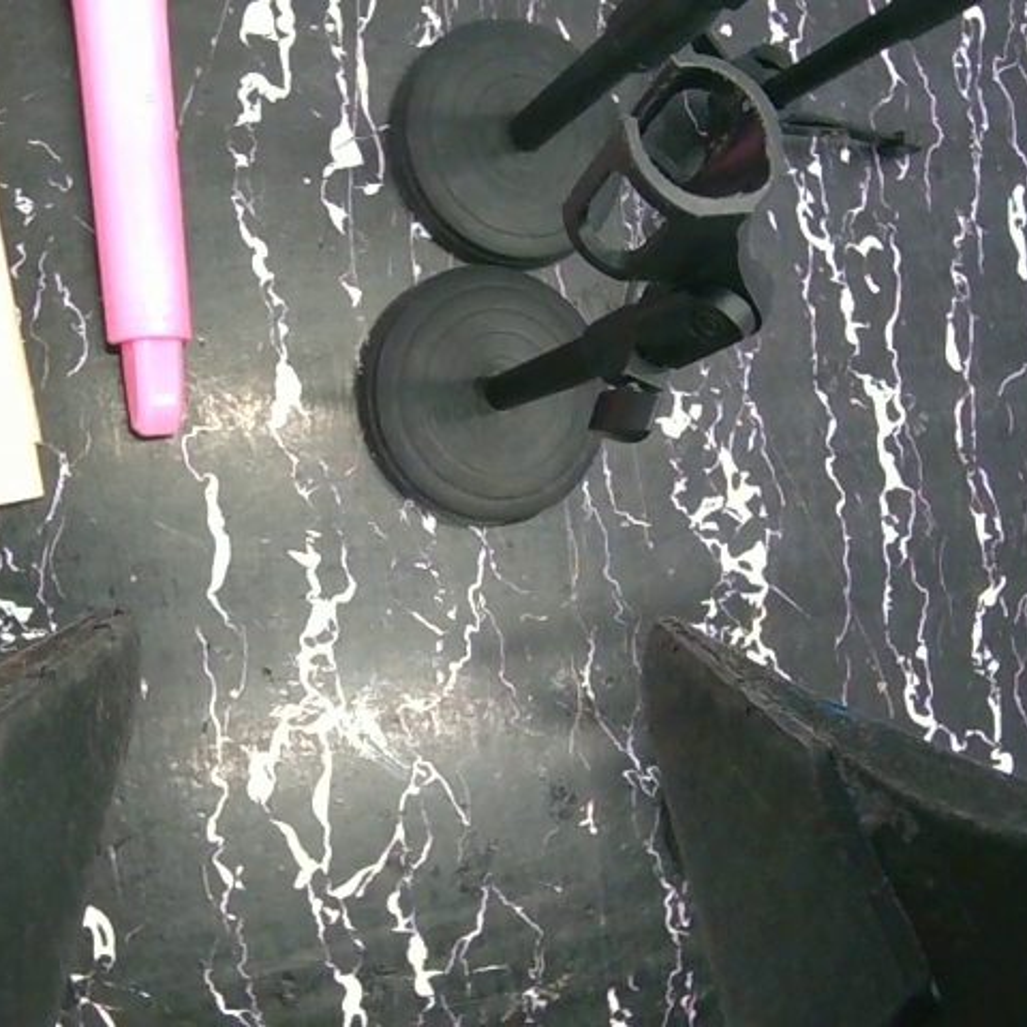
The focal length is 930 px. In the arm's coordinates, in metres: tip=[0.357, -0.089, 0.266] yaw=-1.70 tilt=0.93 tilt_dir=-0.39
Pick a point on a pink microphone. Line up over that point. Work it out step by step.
Pink microphone: pixel (127, 69)
Where the gripper would land: (203, 568)
Gap right in the picture ≈ -0.032 m
Gap up in the picture ≈ 0.187 m
Picture right, in the arm's axes = (cos(yaw), sin(yaw)) = (cos(-1.70), sin(-1.70)) = (-0.129, -0.992)
Picture up, in the arm's axes = (-sin(yaw), cos(yaw)) = (0.992, -0.129)
Move = gap right * picture right + gap up * picture up = -0.032 * (-0.129, -0.992) + 0.187 * (0.992, -0.129) = (0.190, 0.008) m
Goal = tip + move = (0.357, -0.089) + (0.190, 0.008) = (0.547, -0.081) m
Length of the move = sqrt(0.190^2 + 0.008^2) = 0.190 m
Already lined up (within 0.02 m)? 0.190 >= 0.02, so no
